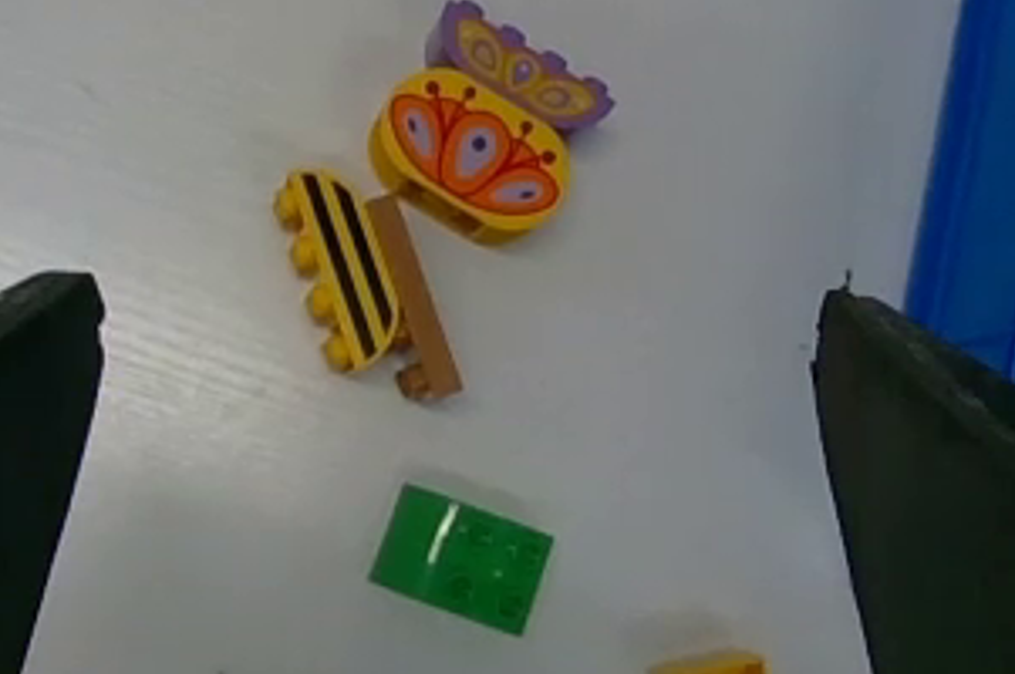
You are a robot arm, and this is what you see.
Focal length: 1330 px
Prompt: Is the green brick at x=453, y=557 less broad than 5 cm? Return JSON.
Response: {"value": true}

Prompt: In camera-relative terms, what left/right, up/down and forward/back movement carries the green brick at x=453, y=557 to the position of the brown lego at x=429, y=375? In centimetres, please. Roughly is fine. Count left and down and forward as positive. Return JSON.
Response: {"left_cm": 1, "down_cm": -6, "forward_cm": 0}

